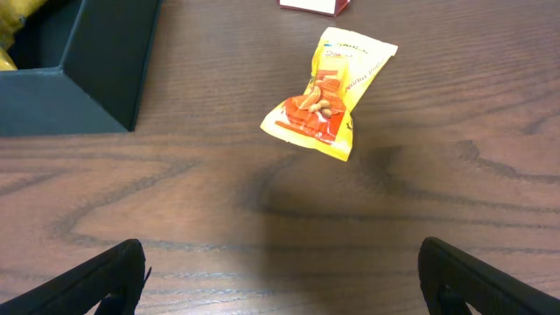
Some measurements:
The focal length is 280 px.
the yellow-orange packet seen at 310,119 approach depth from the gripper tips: 11.8 centimeters.
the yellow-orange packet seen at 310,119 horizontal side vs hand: Right.
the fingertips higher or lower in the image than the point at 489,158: Lower.
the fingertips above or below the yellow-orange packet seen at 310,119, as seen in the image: Below.
